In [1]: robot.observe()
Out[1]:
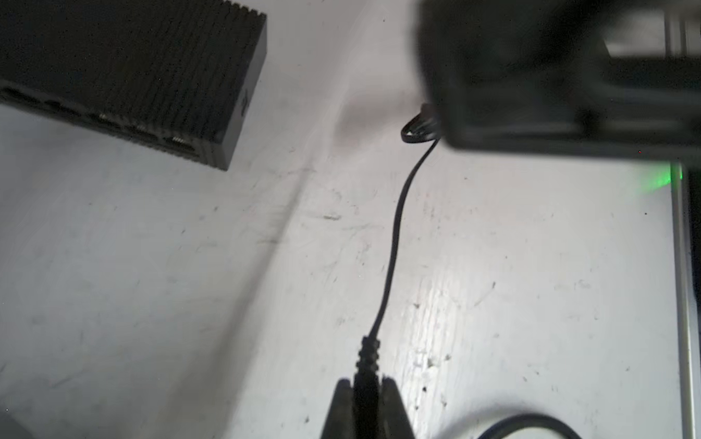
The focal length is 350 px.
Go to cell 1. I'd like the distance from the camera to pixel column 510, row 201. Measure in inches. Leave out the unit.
8.1

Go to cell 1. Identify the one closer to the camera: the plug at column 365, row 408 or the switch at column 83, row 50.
plug

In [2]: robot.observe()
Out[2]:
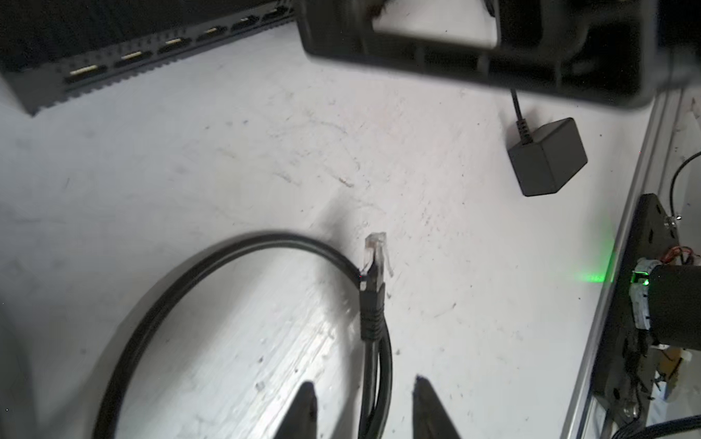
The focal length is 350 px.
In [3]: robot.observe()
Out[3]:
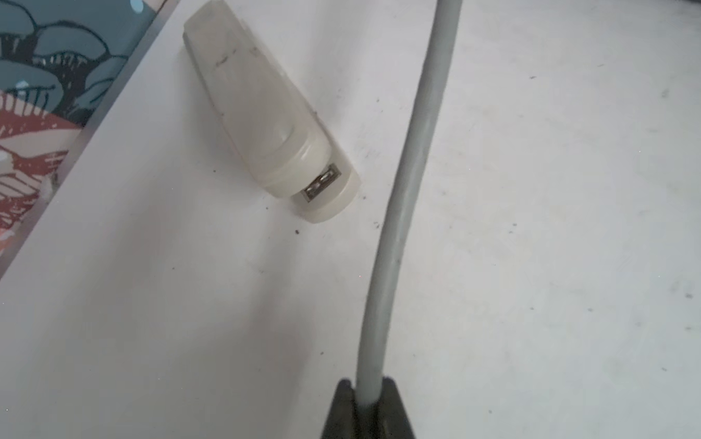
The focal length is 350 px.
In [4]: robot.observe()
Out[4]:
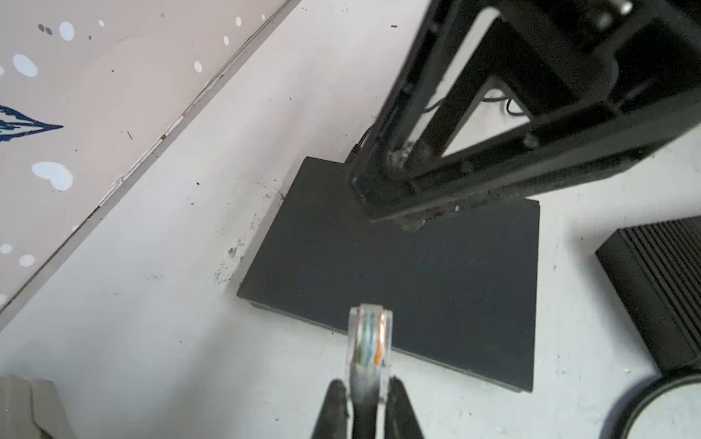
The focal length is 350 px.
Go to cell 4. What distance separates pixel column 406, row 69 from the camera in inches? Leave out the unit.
3.4

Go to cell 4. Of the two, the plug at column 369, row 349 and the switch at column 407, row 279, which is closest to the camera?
plug

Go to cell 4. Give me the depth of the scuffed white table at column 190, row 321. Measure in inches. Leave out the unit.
9.1

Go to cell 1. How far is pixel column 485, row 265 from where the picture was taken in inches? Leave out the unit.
7.5

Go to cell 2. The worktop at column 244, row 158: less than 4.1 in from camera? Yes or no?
No.

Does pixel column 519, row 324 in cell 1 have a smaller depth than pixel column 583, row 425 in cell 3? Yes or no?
No.

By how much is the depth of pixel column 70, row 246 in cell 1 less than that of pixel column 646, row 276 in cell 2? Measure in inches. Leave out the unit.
5.7

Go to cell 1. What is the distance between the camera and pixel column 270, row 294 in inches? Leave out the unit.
6.3

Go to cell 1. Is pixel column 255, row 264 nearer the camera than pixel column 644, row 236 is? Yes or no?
Yes.

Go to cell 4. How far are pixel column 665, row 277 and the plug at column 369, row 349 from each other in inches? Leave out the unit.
6.9

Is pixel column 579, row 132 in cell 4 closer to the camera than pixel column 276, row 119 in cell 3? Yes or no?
Yes.

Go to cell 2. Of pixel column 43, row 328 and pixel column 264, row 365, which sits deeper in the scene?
pixel column 264, row 365

